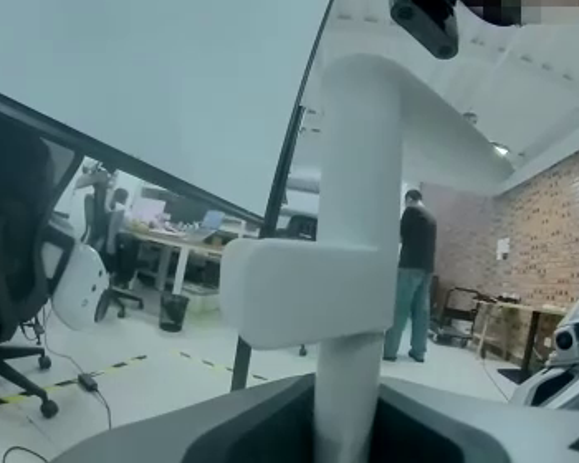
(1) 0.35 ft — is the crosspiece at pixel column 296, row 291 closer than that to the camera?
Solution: yes
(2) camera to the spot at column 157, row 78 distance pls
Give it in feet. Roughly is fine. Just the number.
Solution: 1
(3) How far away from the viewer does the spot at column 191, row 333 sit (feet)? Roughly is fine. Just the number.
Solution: 7
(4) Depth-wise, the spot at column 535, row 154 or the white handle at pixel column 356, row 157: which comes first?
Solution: white handle at pixel column 356, row 157
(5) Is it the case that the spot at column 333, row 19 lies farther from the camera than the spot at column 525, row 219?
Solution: no
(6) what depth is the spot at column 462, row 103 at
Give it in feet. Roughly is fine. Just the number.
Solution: 8
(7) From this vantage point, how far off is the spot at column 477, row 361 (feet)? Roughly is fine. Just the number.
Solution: 7
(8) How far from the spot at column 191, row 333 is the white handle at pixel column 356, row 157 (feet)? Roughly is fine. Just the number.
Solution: 8
